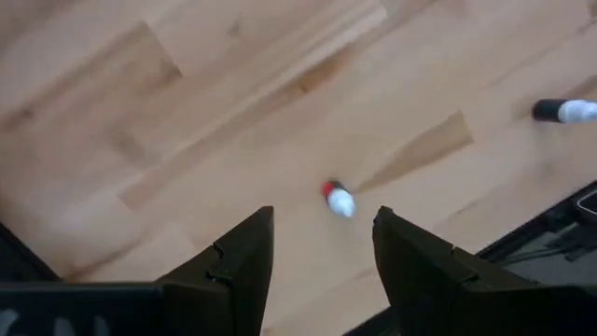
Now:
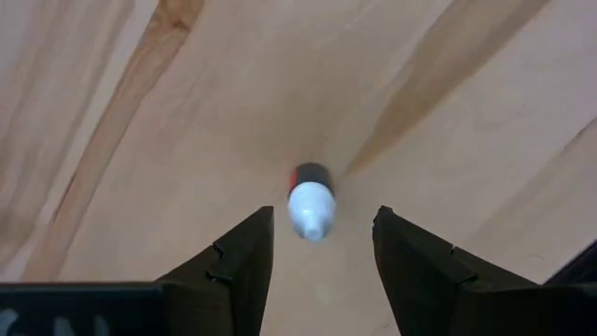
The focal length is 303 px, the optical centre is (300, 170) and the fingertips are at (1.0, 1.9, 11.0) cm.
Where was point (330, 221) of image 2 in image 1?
[351, 216]
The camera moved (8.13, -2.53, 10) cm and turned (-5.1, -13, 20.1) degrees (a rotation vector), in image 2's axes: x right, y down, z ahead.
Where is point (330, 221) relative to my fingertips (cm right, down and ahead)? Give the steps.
Same point in image 1: (351, 216)
Lens distortion: small
Without the rotation = (351, 216) rotated by (5.1, 13, -20.1) degrees = (433, 157)
Parallax in x = 433 - 330 = 103 px
Pixels from centre = 433 - 300 = 133 px
Depth = (focal length × move right - pixels from centre × move ahead) / parallax = (303 × 8.13 - 133 × 10) / 103 = (2463.39 - 1330) / 103 = 1133.39 / 103 = 11.0 cm
Right of the camera = (x - centre x) × depth / focal length = (330 - 300) × 11.0 / 303 = 1.1 cm
Down from the camera = (y - centre y) × depth / focal length = (221 - 170) × 11.0 / 303 = 1.9 cm
Offset = (right, down, depth) - fingertips = (1.1, 1.9, 11.0) - (1.0, 1.9, 11.0) = (0.1, 0.0, 0.0) cm
Is that point where the fingertips would close? yes
